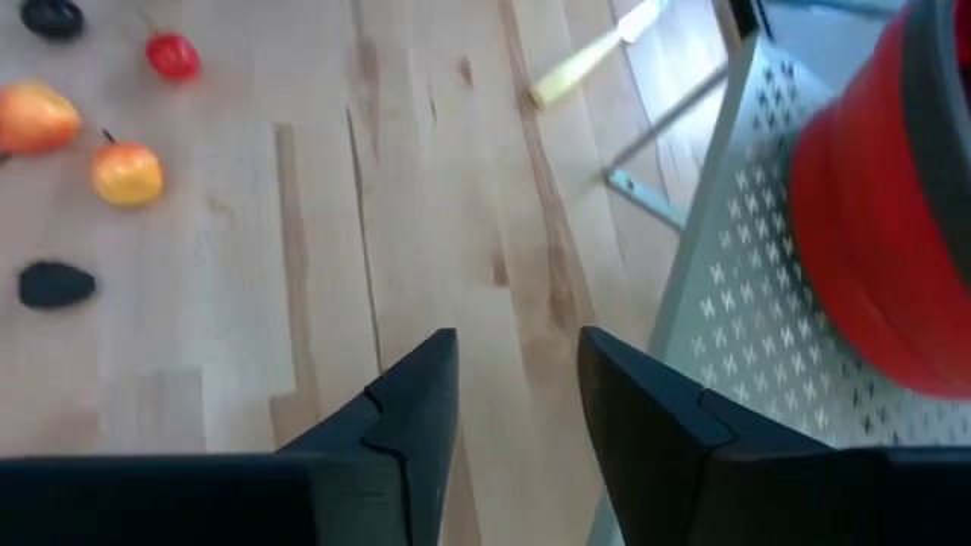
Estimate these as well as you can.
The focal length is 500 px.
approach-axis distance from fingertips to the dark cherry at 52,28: 0.181 metres
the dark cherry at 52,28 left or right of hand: left
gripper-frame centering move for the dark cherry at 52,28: left: 0.231 metres / up: 0.083 metres
